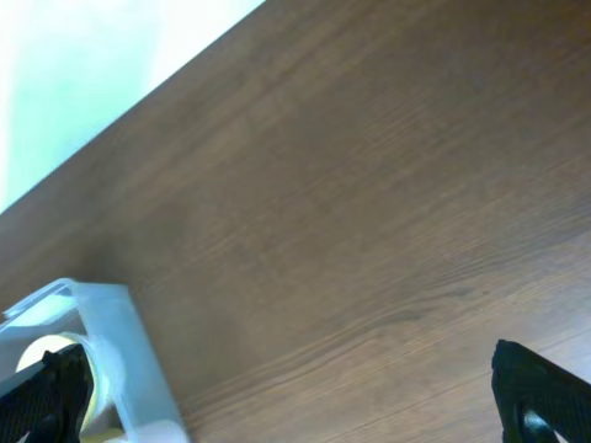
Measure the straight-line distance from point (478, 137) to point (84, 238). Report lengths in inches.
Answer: 20.5 in
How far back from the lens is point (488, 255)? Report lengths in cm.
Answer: 39.7 cm
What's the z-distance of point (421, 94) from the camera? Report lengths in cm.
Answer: 43.2 cm
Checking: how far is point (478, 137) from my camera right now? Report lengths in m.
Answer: 0.411 m
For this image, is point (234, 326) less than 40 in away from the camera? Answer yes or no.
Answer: yes
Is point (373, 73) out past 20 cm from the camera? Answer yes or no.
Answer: yes
